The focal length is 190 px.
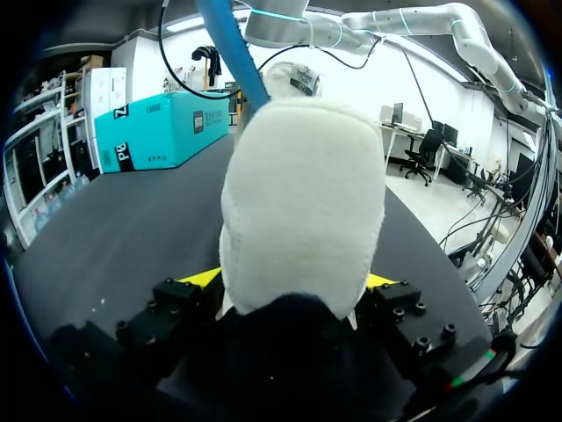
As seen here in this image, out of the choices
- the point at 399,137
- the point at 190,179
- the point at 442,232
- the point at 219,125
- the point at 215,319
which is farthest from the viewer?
the point at 399,137

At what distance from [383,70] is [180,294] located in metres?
3.730

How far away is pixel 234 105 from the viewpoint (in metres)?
2.328

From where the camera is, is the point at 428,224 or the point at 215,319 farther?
the point at 428,224

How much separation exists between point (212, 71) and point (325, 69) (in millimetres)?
1728

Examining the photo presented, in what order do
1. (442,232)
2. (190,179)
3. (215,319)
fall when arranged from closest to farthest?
(215,319), (190,179), (442,232)

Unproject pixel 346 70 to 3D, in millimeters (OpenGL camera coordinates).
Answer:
(1010, 2241, -2324)

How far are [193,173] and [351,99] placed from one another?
316.8 centimetres

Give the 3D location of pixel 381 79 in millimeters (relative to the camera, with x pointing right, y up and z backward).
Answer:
(1695, 2237, -2355)

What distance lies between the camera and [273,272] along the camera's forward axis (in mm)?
59

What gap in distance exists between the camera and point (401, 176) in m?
2.579

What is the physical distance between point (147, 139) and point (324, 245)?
15.84 inches

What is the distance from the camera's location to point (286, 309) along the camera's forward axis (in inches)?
2.35

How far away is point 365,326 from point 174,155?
39.0cm

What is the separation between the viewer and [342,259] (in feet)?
0.187

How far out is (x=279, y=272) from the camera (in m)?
0.059

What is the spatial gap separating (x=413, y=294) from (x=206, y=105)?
0.547 meters

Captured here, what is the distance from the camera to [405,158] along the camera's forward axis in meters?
2.978

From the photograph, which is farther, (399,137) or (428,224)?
(399,137)

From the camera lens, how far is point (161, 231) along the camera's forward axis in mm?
166

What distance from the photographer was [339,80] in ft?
7.958

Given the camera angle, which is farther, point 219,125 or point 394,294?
point 219,125

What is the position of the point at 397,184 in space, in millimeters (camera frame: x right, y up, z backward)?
(1590, 321, -2270)
